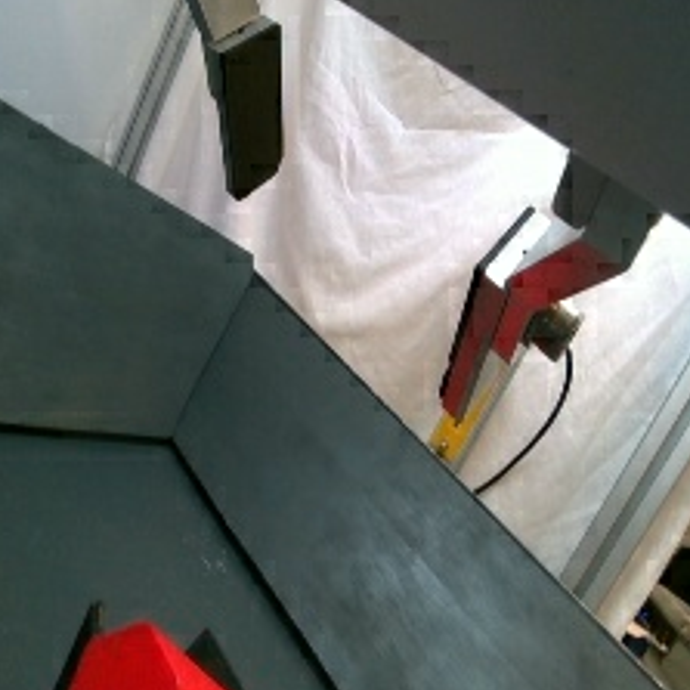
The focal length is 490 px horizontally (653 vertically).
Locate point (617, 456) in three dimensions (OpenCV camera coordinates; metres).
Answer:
(0.289, 0.089, 0.527)

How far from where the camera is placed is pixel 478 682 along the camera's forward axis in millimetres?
396

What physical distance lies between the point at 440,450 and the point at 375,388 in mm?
123

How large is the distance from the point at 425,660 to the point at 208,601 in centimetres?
18.4

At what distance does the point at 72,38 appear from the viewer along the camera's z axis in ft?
2.729

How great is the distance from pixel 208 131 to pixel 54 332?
0.581 metres

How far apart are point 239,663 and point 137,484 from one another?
160mm

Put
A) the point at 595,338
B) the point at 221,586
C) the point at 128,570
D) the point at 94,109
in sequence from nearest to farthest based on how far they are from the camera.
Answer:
the point at 128,570 < the point at 221,586 < the point at 595,338 < the point at 94,109

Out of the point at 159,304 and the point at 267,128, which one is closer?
the point at 267,128

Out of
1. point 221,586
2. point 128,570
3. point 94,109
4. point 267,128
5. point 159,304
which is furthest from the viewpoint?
point 94,109

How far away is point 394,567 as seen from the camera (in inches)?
17.52

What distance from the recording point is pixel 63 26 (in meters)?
0.817

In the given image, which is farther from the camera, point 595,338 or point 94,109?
point 94,109

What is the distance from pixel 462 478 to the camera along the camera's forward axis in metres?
0.599

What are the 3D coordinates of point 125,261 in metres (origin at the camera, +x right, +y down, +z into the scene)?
(-0.224, -0.064, 0.482)

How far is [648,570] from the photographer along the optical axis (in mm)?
488

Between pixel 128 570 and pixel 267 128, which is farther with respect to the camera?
pixel 128 570

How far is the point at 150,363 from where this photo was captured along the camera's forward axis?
1.627 ft

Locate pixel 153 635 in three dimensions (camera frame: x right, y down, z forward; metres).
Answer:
(-0.064, 0.073, 0.155)

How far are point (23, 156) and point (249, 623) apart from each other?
0.357 metres

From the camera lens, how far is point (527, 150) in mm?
631

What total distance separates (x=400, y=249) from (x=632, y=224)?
1.933 feet

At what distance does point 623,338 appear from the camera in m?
0.541
